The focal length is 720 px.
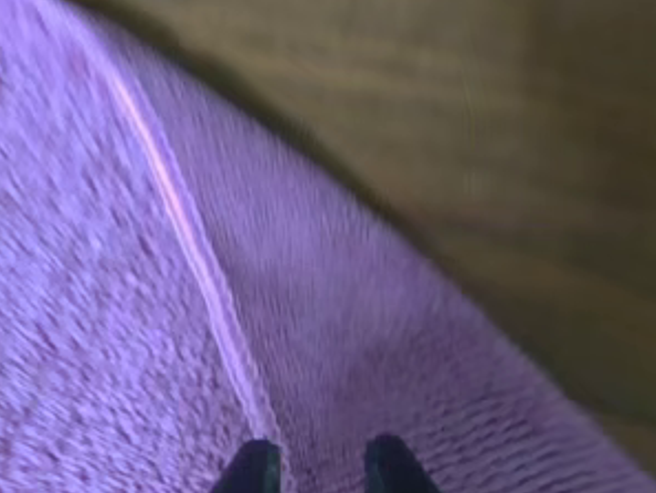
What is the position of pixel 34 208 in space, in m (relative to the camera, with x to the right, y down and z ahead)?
(-0.057, -0.007, 0.138)

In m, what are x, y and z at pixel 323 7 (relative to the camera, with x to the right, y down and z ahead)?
(-0.001, -0.050, 0.150)

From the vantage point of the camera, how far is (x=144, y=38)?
14.6 cm

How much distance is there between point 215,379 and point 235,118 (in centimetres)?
5.0

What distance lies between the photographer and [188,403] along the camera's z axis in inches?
5.24

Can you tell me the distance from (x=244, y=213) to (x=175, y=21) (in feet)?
0.151

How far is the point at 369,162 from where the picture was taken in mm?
144

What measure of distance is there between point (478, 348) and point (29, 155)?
0.095 m

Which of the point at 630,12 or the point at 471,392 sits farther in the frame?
the point at 630,12

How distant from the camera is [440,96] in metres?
0.147

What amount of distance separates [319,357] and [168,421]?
0.030 meters

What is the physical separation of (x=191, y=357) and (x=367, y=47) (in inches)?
2.84

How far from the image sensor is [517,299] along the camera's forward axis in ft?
0.461

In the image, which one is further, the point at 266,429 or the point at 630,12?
the point at 630,12

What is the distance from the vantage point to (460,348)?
0.135m

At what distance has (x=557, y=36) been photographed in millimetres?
151

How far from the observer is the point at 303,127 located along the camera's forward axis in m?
0.144

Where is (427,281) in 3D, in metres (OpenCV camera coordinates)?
(0.019, 0.007, 0.137)

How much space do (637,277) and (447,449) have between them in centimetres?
5.2

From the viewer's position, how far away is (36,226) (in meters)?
0.137
